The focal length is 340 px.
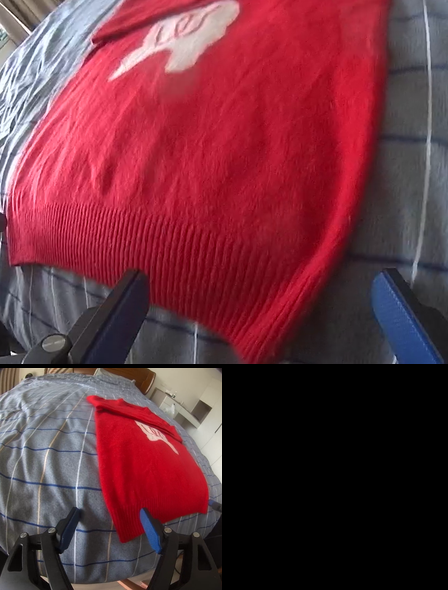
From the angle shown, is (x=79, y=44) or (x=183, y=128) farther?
(x=79, y=44)

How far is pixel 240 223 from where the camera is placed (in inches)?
5.57

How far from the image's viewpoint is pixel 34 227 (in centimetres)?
23.6

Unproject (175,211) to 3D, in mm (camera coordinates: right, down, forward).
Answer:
(-23, 14, 160)

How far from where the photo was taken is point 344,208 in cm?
12.4

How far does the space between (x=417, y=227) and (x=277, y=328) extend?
2.60 inches

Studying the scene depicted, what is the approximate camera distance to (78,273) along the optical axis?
7.81 inches

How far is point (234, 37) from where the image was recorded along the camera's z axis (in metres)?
0.223

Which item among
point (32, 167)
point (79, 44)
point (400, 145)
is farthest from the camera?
point (79, 44)

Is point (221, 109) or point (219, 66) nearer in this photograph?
point (221, 109)

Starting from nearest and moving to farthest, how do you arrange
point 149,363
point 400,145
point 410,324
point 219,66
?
point 410,324, point 400,145, point 149,363, point 219,66

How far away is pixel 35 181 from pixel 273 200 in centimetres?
21.7

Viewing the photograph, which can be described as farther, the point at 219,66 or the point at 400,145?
the point at 219,66

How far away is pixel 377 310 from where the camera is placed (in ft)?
0.306

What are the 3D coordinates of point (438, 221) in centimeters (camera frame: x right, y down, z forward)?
(7.8, 1.5, 10.7)

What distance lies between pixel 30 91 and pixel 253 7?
0.411 m

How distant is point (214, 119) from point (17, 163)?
276mm

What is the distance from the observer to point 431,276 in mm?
101

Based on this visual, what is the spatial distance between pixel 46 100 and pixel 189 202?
0.363 meters

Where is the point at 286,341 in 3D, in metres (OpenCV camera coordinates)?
(0.024, 0.063, 0.122)

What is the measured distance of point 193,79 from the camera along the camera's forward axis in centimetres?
20.7

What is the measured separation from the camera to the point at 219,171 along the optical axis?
157 millimetres

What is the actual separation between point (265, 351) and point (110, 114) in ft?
0.612
